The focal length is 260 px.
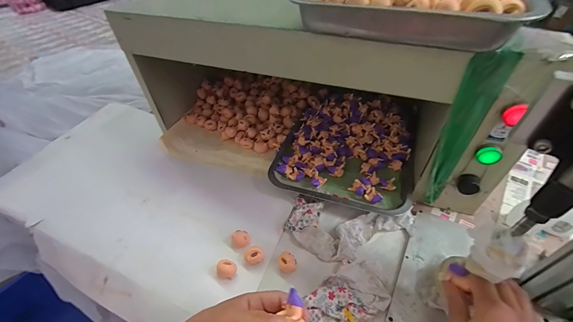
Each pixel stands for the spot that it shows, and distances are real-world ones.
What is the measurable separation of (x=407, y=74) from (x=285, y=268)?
0.323m

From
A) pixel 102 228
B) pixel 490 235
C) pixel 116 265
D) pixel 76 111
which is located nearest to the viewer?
pixel 490 235

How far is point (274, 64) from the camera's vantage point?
1.271 feet

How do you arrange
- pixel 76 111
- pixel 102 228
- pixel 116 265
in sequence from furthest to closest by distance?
1. pixel 76 111
2. pixel 102 228
3. pixel 116 265

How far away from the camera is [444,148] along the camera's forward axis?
0.378 meters

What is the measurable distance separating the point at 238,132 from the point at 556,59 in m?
0.504

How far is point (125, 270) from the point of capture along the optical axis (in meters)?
0.413

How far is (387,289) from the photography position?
376 mm

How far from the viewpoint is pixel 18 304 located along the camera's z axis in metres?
0.839

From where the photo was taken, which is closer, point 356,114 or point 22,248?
point 356,114

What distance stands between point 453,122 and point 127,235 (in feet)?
1.783

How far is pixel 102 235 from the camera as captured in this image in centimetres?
46.7

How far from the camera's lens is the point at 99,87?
79.8 cm

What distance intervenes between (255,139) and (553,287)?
516 mm

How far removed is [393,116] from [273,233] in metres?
0.351

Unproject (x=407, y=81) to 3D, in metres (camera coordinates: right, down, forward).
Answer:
(0.161, -0.106, 0.347)

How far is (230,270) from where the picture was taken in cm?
39.2

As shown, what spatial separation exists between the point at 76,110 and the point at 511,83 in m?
1.046

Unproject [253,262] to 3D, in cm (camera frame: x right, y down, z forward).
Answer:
(-5.1, 15.9, 40.5)

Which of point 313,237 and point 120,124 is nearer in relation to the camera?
point 313,237

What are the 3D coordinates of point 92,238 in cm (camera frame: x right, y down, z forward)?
(-35.1, 13.9, 47.0)

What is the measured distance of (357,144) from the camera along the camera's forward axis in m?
0.543

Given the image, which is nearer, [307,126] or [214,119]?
[307,126]
